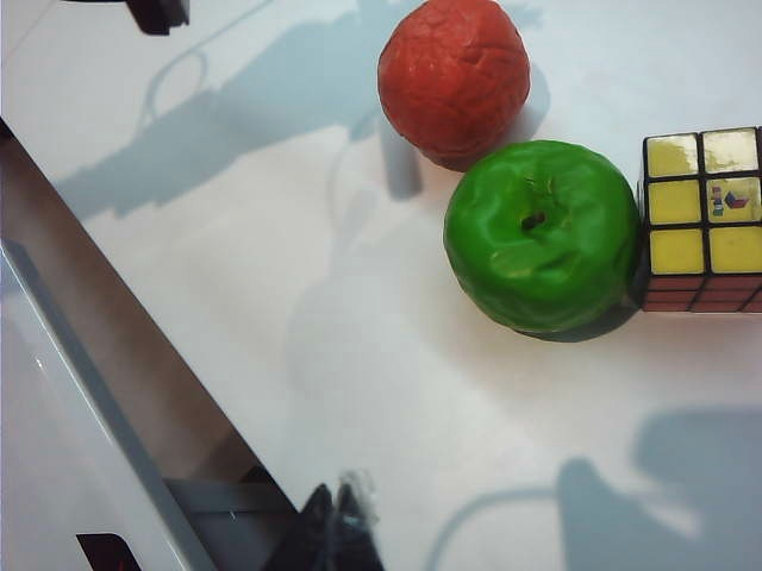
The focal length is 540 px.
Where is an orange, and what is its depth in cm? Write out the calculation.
Position in the image: (455, 77)
Opposite edges: (393, 125), (518, 32)
Span in pixels = sqrt((518 - 393)^2 + (125 - 32)^2) = 156 px
Actual span ≈ 7.2 cm
Depth = focal length * actual span / span in pixels = 540 * 7.2 / 156 = 24.9 cm
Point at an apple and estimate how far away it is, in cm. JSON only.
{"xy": [543, 232], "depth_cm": 20.2}
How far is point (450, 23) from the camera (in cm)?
23.9
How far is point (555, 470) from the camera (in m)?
0.244
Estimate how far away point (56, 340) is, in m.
0.394
